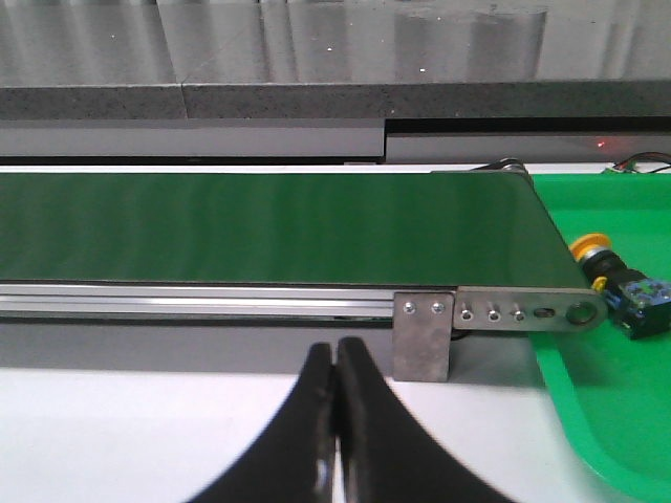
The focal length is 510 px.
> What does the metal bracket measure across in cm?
approximately 3.4 centimetres
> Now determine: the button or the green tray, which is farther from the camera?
the button
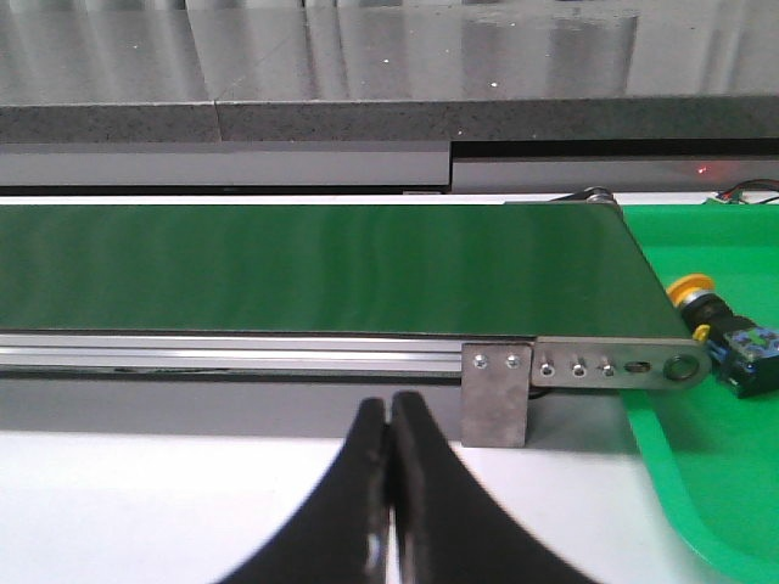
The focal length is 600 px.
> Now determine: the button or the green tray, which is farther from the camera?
the button
